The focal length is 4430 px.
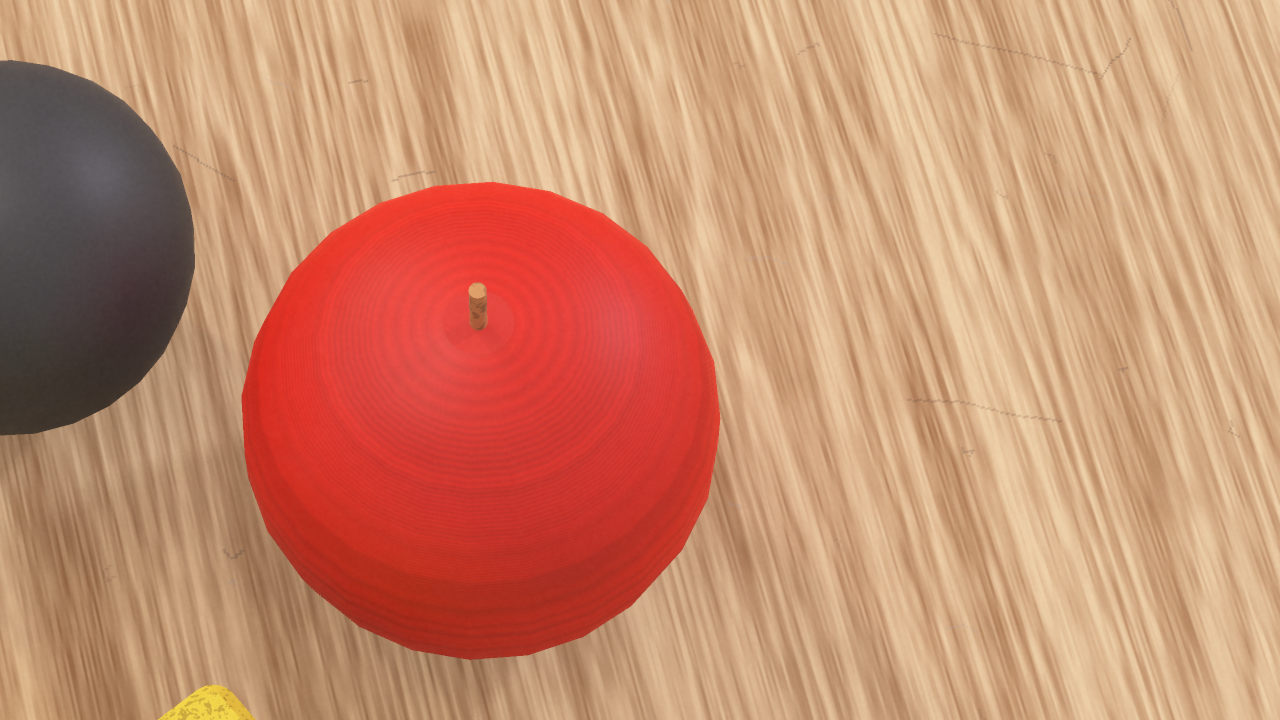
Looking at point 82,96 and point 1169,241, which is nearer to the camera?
point 82,96

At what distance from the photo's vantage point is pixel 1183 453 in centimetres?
69.0

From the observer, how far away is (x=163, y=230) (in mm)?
657

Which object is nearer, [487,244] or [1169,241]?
[487,244]

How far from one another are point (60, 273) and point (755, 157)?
0.125m

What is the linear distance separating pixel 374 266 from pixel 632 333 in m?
0.038

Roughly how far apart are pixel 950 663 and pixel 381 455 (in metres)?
0.104

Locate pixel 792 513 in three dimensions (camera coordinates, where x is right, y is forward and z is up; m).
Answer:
(0.024, 0.684, -0.024)

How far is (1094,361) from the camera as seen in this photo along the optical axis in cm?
69.7

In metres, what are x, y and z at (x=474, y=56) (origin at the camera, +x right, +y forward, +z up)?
(-0.027, 0.718, 0.049)

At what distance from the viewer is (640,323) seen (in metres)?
0.633

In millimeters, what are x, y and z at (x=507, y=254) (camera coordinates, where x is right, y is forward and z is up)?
(-19, 631, 15)

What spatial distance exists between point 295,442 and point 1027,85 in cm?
15.3

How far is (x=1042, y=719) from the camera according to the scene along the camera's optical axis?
67.0 centimetres

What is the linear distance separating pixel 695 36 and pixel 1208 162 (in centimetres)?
8.5

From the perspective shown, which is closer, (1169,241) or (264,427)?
(264,427)

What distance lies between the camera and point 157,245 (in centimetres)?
65.5

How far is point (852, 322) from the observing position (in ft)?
2.293

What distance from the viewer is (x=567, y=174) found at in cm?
70.9

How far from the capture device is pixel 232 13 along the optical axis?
72.1 centimetres

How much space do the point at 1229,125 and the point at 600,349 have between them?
5.47 inches
